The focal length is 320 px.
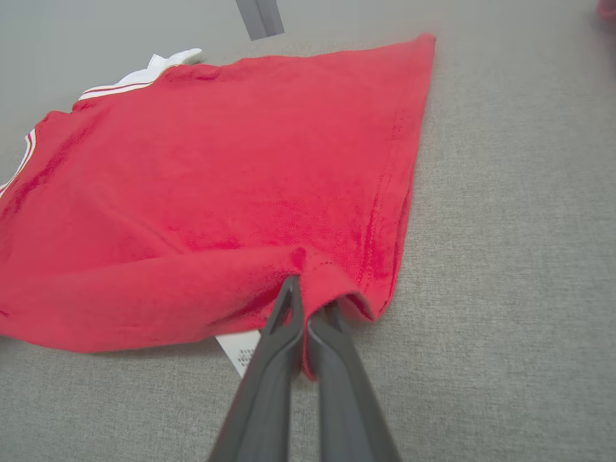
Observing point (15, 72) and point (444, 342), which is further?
point (15, 72)

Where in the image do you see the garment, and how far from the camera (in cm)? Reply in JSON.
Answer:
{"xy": [212, 179], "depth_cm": 23.0}

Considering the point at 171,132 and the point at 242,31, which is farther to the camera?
the point at 242,31

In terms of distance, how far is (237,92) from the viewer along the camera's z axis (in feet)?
0.978

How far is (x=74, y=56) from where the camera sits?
2.484 ft

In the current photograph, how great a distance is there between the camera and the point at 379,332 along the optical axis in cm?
14.8

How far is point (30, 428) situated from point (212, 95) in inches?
11.43

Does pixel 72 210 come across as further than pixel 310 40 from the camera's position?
No

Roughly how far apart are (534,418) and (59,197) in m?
0.356

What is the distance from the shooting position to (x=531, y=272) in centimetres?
14.6

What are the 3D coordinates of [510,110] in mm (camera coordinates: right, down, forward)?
(126, -76, 205)

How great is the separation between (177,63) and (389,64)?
246 millimetres

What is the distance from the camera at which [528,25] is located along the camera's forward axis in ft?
0.858

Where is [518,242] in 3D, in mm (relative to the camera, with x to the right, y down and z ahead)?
(102, 5, 155)

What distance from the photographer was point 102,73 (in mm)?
781

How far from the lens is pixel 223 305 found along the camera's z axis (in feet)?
0.470

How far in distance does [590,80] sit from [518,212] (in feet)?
0.396

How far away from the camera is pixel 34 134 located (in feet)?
1.157
